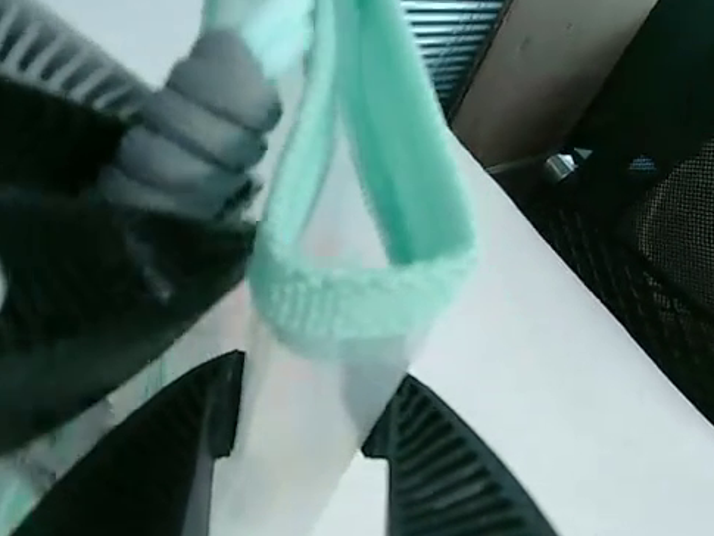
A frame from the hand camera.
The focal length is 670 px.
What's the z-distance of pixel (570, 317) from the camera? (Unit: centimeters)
42.8 centimeters

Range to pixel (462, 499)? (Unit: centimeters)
9.6 centimeters

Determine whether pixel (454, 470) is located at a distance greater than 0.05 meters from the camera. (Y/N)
Y

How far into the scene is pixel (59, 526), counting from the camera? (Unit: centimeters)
8.0 centimeters

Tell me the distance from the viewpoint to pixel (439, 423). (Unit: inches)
4.6 inches

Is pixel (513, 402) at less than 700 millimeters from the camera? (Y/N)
Y

